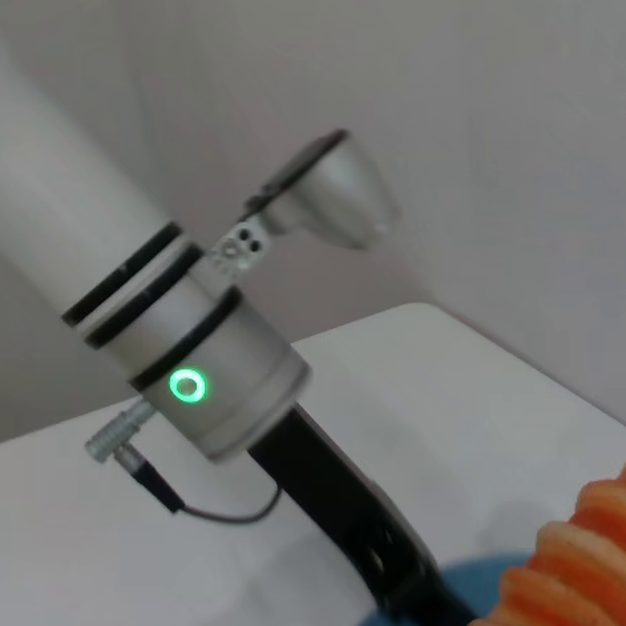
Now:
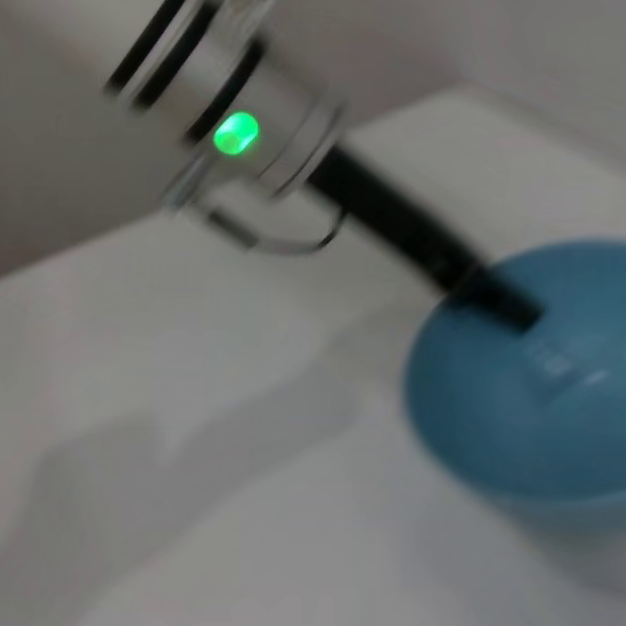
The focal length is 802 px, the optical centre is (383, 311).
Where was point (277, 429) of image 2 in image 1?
out of view
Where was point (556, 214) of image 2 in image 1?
[493, 467]
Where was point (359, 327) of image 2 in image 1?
[285, 581]
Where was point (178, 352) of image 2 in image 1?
[76, 600]
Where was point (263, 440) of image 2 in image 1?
out of view
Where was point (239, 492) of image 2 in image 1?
out of view
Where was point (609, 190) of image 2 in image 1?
[545, 446]
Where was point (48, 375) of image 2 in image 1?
out of view
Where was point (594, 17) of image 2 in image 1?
[531, 282]
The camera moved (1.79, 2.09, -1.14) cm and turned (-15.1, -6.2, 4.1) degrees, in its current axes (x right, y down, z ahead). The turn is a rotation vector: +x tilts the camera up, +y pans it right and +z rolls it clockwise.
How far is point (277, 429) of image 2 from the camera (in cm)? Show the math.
Match in image 1: out of view, so can't triangulate
Estimated depth ≈ 46.6 cm
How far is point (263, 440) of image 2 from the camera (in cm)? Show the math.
Match in image 1: out of view, so can't triangulate
Estimated depth ≈ 46.2 cm
